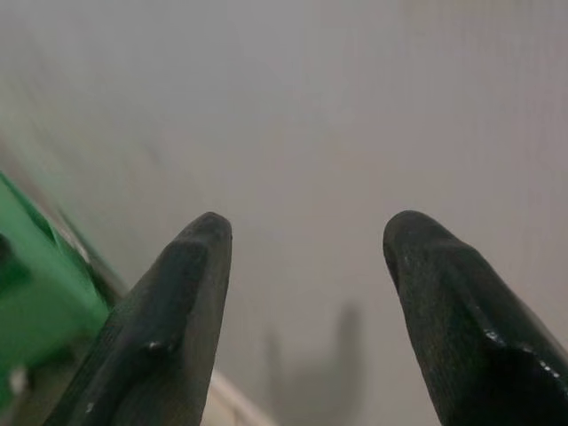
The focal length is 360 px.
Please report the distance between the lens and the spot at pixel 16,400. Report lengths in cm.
78.9 cm
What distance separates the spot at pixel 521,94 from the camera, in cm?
11.8 cm
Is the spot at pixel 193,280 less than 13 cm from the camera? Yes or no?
yes
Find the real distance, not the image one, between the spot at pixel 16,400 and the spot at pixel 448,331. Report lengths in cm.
102.7 cm
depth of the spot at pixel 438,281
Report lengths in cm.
7.1 cm
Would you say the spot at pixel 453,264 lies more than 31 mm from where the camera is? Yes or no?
yes
